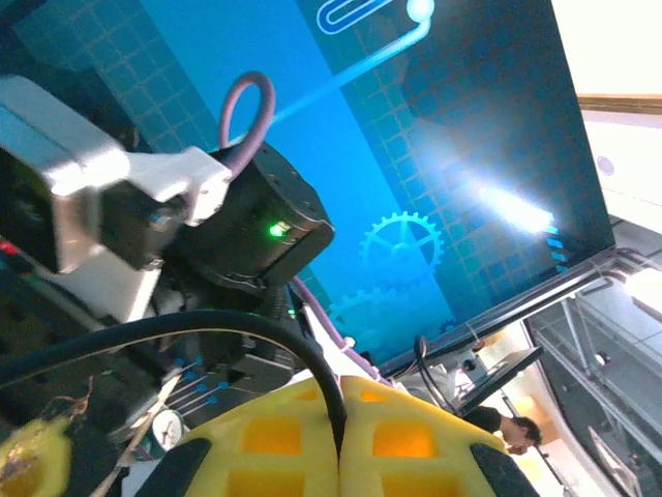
How far are the spot at (549,32) and the spot at (572,448) from each other? [inches] Digits only.
=> 174.1
camera-to-spot at (617,22) minus camera-to-spot at (155,232)? [inches] Digits only.
=> 72.9
The spot at (549,32) is how far from the camera? [inches] Digits only.
=> 23.7
Of the two, the spot at (296,441) and the spot at (572,448), which one is farther back?
=> spot at (572,448)
what is distance of the spot at (447,416) to the camera
[inches] Digits only.
=> 2.8
Can you estimate how far the spot at (617,22) is from the spot at (447,416)? [inches] Digits only.
=> 103.6
